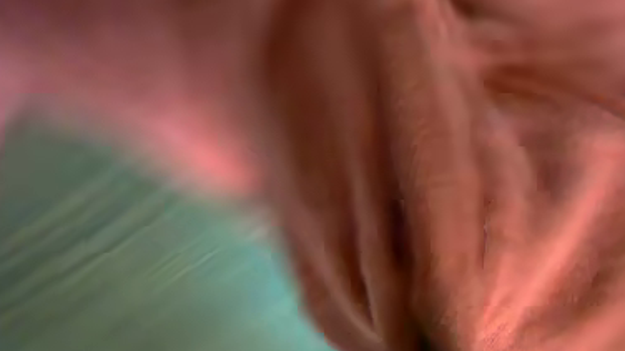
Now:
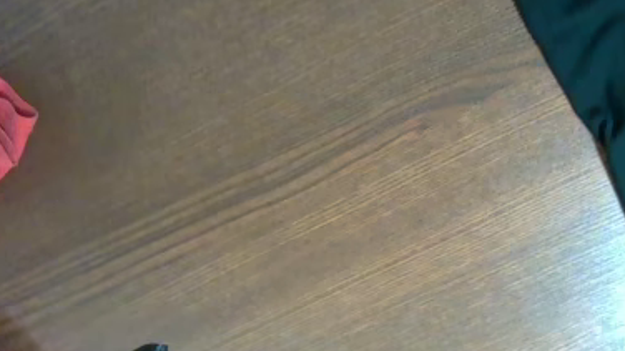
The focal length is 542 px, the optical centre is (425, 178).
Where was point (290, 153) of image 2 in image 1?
[85, 189]
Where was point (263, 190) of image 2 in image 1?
[72, 242]
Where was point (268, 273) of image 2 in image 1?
[129, 338]
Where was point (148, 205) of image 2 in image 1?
out of view
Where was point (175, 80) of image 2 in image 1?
out of view
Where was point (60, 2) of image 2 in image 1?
out of view
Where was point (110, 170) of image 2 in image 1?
out of view
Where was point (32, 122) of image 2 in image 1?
out of view
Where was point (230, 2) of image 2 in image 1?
out of view
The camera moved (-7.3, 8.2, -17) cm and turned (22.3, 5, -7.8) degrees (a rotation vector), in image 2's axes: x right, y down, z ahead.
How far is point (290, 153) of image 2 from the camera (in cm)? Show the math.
In image 1: (85, 189)
Lens distortion: small
Corrected for the turn = (85, 189) rotated by (-22.3, -5, 7.8) degrees = (-28, 362)
Shift in x = -28 − 290 = -318 px
Pixels from centre = -28 − 425 = -453 px
Depth = (focal length × move right − pixels from centre × move ahead) ÷ shift = (542 × (-7.3) − (-453) × (-17)) ÷ (-318) = (-3956.6 − 7701) ÷ (-318) = -11657.6 ÷ (-318) = 36.7 cm
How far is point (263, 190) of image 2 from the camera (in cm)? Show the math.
In image 1: (72, 242)
Lens distortion: small
Corrected for the turn = (72, 242) rotated by (-22.3, -5, 7.8) degrees = (-71, 426)
Shift in x = -71 − 263 = -334 px
Pixels from centre = -71 − 425 = -496 px
Depth = (focal length × move right − pixels from centre × move ahead) ÷ shift = (542 × (-7.3) − (-496) × (-17)) ÷ (-334) = (-3956.6 − 8432) ÷ (-334) = -12388.6 ÷ (-334) = 37.1 cm
